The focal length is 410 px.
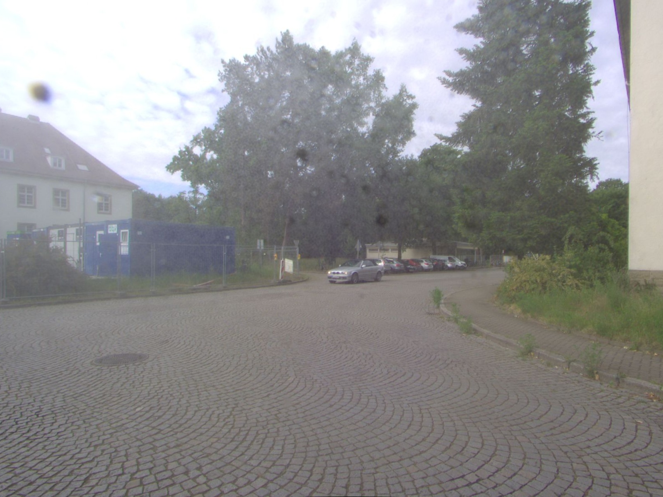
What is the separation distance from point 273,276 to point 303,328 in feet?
55.7

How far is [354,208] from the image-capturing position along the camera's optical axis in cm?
4441

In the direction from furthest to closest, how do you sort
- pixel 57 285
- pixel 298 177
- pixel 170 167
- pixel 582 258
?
pixel 170 167 → pixel 298 177 → pixel 57 285 → pixel 582 258

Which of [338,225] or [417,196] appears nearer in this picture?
[338,225]

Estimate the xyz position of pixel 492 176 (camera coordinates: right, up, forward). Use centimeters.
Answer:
(712, 306, 1771)

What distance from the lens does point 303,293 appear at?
56.0 ft

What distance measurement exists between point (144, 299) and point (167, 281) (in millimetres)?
4550

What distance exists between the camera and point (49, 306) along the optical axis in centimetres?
1288

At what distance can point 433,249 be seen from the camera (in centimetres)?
6134

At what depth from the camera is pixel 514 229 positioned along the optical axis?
15098 millimetres

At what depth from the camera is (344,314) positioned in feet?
36.0

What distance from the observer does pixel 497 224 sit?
15.6m

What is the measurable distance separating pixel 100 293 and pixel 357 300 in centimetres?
1005

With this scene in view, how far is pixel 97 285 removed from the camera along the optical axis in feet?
56.0

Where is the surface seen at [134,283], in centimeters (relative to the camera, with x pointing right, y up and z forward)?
(-876, -152, 1846)

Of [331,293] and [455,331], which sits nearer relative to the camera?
[455,331]

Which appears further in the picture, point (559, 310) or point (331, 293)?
point (331, 293)

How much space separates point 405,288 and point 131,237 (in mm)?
13505

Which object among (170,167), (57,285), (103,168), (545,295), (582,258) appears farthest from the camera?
(170,167)

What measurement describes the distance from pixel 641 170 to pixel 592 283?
15.3 ft

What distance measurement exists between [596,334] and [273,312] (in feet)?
24.9

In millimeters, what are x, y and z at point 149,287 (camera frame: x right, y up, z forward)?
(-8127, -1675, 18558)

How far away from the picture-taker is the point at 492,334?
8278 millimetres
